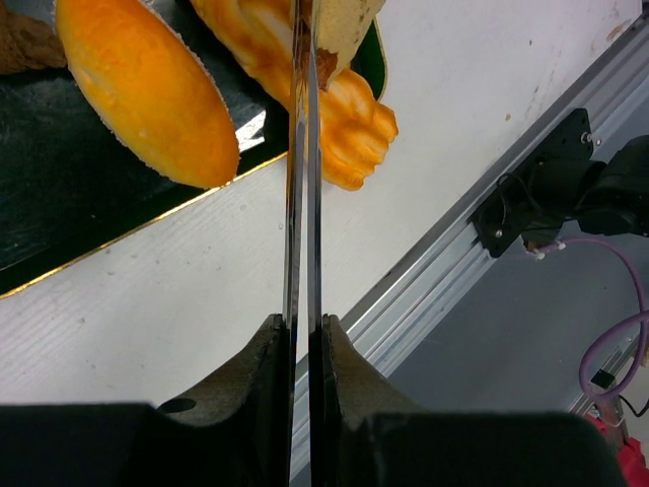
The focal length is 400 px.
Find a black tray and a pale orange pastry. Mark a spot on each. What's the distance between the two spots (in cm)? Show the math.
Black tray: pixel (75, 190), depth ≈ 23.8 cm
Pale orange pastry: pixel (140, 78), depth ≈ 19.2 cm
Offset in the image plane ≈ 7.8 cm
Depth offset = 23.8 − 19.2 = 4.6 cm
Total distance = √(offset in the image plane² + depth offset²) = √(7.8² + 4.6²) = 9.1 cm
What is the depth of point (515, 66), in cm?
39.8
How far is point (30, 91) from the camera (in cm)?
21.4
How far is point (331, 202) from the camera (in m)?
0.336
